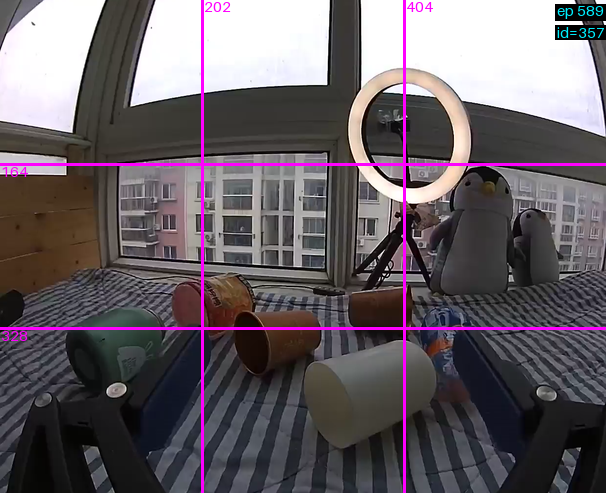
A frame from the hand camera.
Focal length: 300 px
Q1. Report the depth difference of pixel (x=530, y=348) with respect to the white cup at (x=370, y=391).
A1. 4.6 inches.

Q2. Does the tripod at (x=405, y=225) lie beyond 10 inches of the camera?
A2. Yes.

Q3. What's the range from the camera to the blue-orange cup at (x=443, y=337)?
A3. 10.4 inches.

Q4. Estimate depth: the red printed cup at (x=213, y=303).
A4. 14.1 inches.

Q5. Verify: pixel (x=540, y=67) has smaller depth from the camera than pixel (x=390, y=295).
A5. No.

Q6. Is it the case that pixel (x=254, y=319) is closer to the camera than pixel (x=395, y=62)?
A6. Yes.

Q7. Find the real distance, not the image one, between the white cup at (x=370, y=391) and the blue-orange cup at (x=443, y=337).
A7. 4.5 inches.

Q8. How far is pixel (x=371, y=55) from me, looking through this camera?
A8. 24.8 inches.

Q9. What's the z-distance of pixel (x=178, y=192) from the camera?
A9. 30.3 inches.

